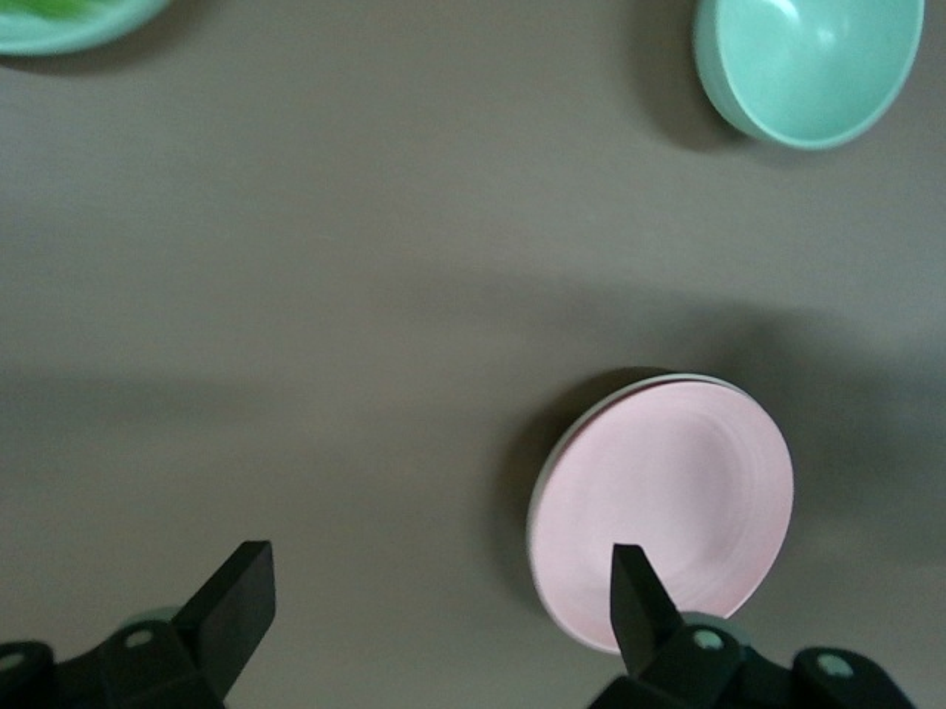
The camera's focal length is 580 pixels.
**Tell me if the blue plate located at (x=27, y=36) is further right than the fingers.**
Nope.

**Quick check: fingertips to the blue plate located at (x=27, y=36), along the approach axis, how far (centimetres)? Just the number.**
10.6

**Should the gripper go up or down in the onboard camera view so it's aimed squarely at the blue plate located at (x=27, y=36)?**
up

